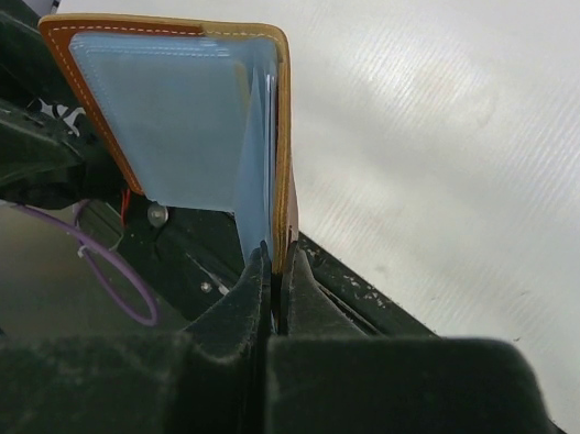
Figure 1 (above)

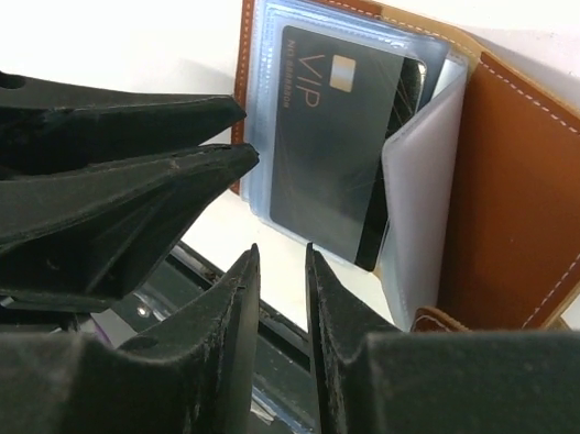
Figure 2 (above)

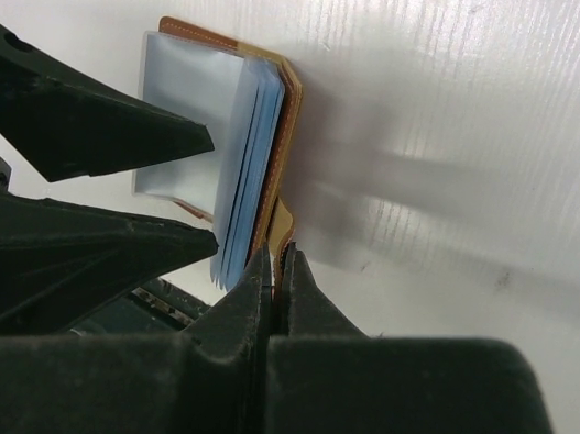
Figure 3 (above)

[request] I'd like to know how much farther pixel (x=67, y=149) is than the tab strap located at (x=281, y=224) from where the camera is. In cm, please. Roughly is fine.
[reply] 3cm
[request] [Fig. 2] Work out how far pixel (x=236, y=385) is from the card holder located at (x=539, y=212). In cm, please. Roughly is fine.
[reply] 9cm
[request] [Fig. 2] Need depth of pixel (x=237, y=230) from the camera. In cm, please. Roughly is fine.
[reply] 24cm
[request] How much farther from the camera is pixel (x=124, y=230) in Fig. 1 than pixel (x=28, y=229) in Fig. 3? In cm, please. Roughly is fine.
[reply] 40cm
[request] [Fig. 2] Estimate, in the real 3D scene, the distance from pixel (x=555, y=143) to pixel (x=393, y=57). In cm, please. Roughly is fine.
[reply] 5cm
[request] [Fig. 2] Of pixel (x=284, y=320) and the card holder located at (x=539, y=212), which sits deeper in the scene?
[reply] Pixel (x=284, y=320)
